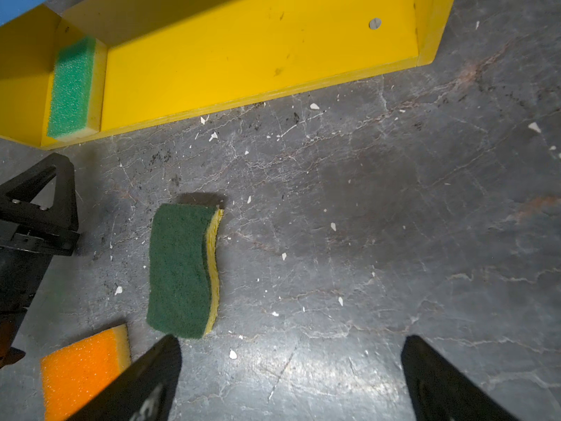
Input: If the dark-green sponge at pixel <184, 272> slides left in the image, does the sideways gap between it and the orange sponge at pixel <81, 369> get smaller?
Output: yes
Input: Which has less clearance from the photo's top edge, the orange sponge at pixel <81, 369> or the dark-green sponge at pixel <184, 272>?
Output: the dark-green sponge
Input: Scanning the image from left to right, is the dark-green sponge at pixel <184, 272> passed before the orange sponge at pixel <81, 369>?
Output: no
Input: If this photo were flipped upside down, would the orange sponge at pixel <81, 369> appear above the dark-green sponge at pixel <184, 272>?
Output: yes
